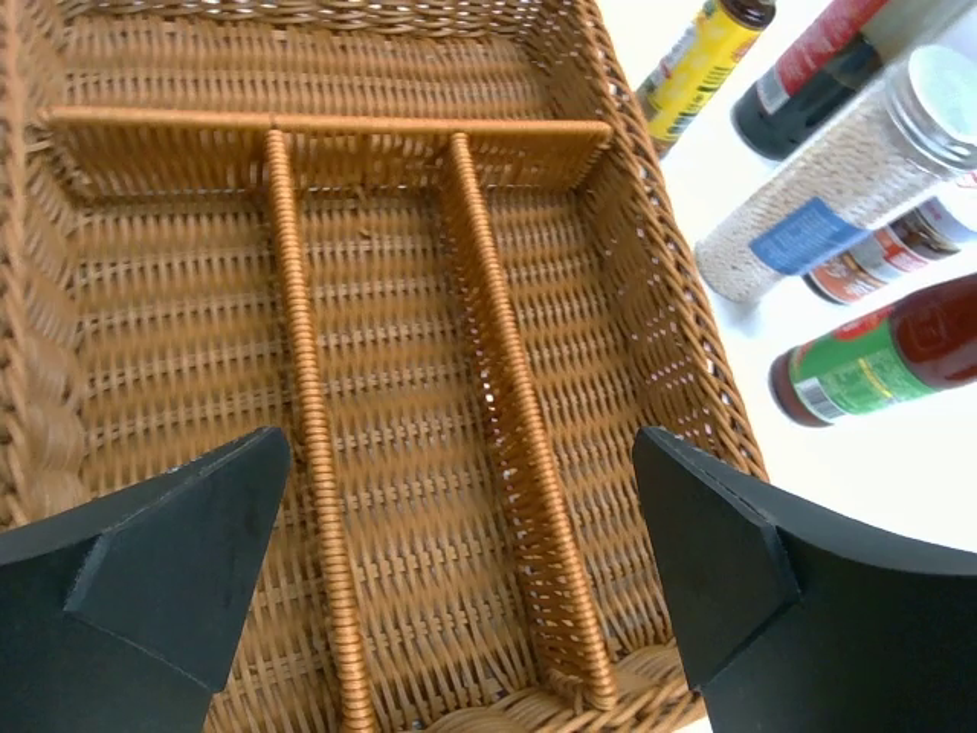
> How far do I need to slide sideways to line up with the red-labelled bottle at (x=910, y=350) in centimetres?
right 21.7 cm
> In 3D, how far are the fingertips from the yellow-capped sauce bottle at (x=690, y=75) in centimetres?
29.7 cm
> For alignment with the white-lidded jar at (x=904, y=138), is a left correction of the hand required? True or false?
false
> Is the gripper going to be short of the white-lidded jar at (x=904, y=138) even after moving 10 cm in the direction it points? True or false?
true
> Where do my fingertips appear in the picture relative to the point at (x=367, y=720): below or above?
above
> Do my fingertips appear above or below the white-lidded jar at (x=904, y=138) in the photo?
below
